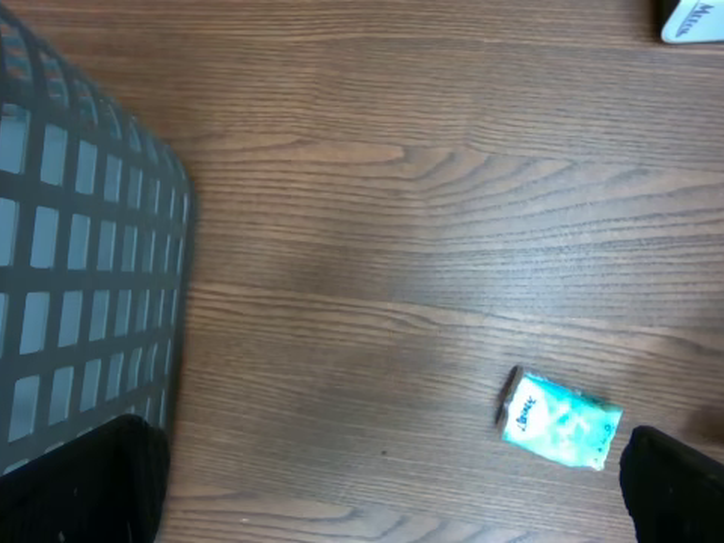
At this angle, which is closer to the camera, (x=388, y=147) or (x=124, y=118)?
(x=124, y=118)

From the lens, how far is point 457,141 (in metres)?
0.380

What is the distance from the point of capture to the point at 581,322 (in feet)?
1.187

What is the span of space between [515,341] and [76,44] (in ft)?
1.445

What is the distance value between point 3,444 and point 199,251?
0.219 metres

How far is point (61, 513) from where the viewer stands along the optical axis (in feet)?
0.241

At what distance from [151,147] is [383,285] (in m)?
0.187

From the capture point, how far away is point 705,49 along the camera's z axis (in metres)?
0.357

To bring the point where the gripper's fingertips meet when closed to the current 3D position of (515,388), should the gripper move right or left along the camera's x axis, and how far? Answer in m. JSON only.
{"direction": "right", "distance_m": 0.106}

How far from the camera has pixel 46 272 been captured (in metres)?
0.221

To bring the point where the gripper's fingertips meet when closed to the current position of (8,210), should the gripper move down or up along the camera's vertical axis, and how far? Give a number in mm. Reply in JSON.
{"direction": "up", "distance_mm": 58}

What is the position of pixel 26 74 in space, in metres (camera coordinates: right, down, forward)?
(-0.133, -0.078, 0.201)

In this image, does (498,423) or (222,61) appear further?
(222,61)

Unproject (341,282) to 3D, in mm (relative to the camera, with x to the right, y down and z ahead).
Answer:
(-15, 9, 388)

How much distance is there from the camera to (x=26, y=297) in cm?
21.0

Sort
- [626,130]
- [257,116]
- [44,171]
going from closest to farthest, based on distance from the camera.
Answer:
[44,171] < [626,130] < [257,116]

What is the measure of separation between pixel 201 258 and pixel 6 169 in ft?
0.699

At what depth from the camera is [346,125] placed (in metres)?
0.393

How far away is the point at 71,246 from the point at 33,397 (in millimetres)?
69

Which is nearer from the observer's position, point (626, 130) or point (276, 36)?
point (626, 130)

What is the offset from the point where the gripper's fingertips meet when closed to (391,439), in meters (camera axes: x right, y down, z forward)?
(0.019, 0.096, 0.284)

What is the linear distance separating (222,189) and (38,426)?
0.746ft

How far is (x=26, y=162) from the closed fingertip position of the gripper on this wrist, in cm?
19.3

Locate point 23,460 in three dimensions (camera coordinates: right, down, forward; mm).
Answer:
(-145, 81, 217)

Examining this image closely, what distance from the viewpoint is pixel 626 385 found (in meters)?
0.355

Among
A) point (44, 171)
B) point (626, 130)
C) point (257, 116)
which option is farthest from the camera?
point (257, 116)

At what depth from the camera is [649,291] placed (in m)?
0.356
